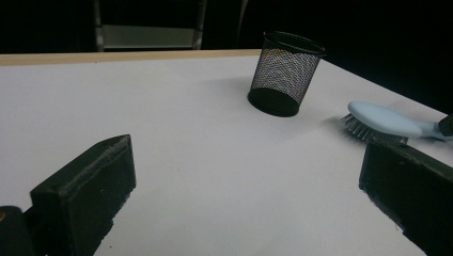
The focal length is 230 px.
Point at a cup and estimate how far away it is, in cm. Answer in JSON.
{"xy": [292, 53], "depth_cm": 28.8}
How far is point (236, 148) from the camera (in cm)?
25.9
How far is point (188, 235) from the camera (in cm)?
16.7
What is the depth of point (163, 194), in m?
0.190
